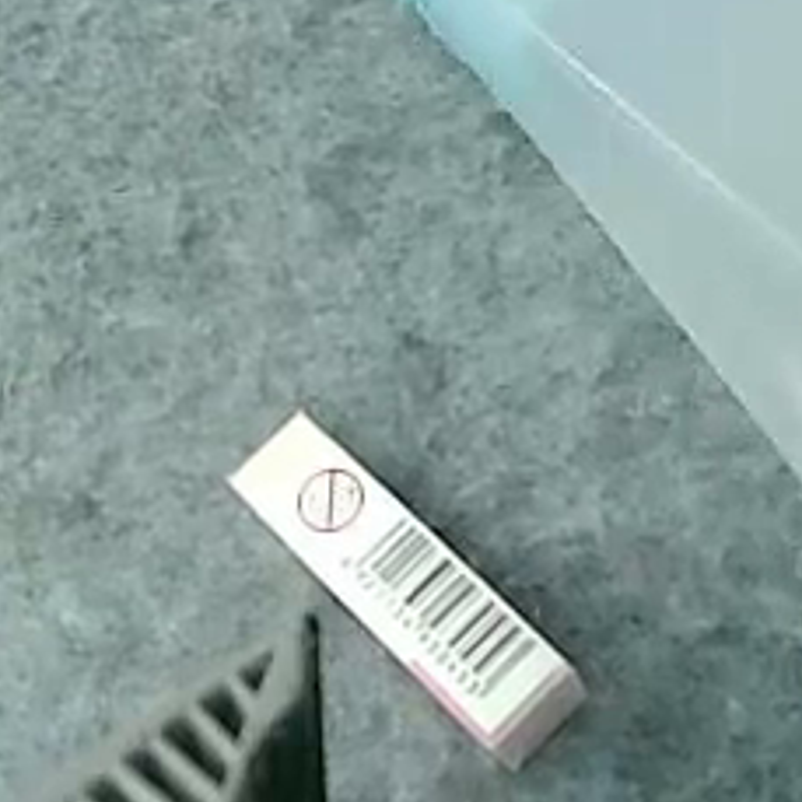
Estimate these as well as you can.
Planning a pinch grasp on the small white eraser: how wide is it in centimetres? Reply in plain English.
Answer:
The small white eraser measures 1.7 centimeters across.
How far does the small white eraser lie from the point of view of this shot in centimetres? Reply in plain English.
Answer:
The depth of the small white eraser is 23.1 centimeters.
